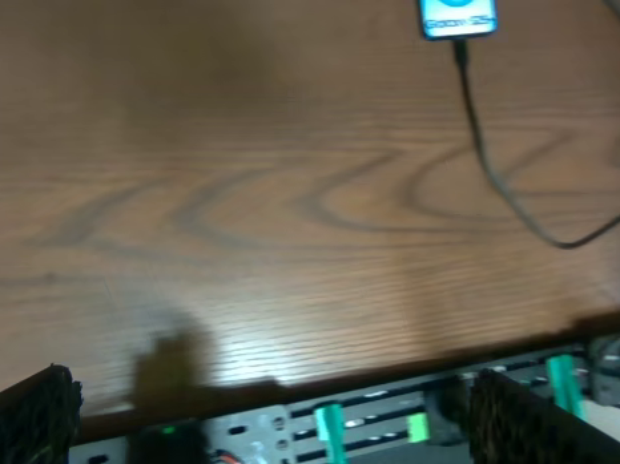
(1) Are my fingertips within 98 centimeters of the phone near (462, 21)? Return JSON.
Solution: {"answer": true}
